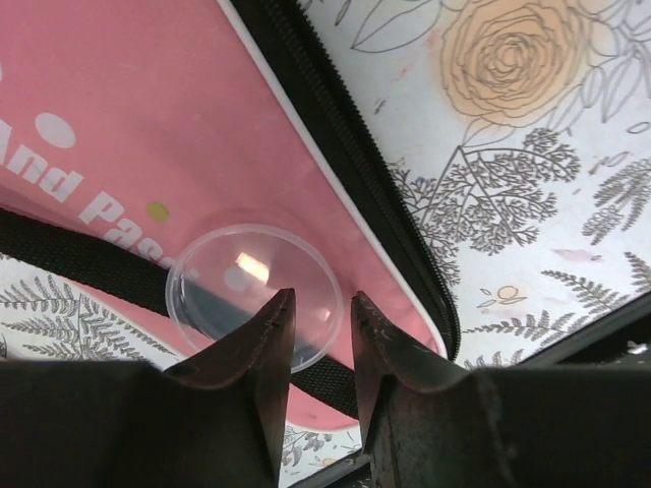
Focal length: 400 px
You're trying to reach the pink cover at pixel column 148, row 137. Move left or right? Left.
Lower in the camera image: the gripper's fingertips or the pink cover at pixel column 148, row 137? The gripper's fingertips are lower in the camera image.
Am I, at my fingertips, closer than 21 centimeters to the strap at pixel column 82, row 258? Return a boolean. True
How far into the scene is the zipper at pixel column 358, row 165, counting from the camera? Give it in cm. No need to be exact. 12 centimeters.
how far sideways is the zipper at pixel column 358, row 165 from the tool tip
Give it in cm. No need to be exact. Right by 1 centimeter.
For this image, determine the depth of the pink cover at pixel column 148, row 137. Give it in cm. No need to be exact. 12 centimeters.
